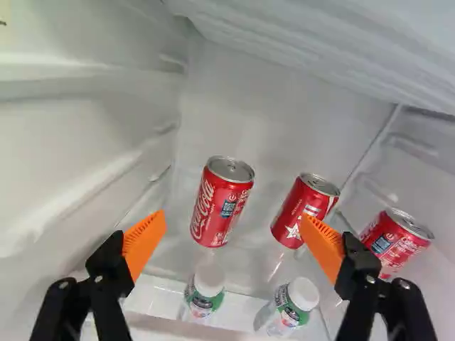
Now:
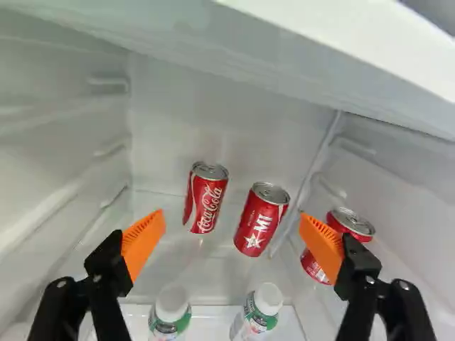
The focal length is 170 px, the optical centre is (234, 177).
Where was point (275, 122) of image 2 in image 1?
[325, 115]
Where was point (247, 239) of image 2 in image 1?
[289, 228]
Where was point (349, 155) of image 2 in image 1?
[405, 156]
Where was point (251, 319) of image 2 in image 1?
[283, 311]
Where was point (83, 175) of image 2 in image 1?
[144, 145]
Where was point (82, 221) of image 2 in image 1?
[136, 188]
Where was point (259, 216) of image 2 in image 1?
[306, 205]
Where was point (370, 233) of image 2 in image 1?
[428, 237]
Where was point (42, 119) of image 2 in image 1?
[125, 82]
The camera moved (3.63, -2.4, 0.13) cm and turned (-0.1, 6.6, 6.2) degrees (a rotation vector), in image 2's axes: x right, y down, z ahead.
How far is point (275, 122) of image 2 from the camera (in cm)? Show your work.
Match in image 1: (325, 115)
Lens distortion: small
With the camera's turn undone = (325, 115) rotated by (0.1, -6.6, -6.2) degrees = (295, 110)
Shift in x = 295 - 275 = 20 px
Pixels from centre = 295 - 234 = 61 px
Depth = (focal length * move right - pixels from centre * move ahead) / shift = (170 * 3.63 - 61 * 0.13) / 20 = (617.1 - 7.93) / 20 = 609.17 / 20 = 30.5 cm
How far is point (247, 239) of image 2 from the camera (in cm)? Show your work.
Match in image 1: (289, 228)
Lens distortion: small
With the camera's turn undone = (289, 228) rotated by (0.1, -6.6, -6.2) degrees = (273, 221)
Shift in x = 273 - 247 = 26 px
Pixels from centre = 273 - 234 = 39 px
Depth = (focal length * move right - pixels from centre * move ahead) / shift = (170 * 3.63 - 39 * 0.13) / 26 = (617.1 - 5.07) / 26 = 612.03 / 26 = 23.5 cm
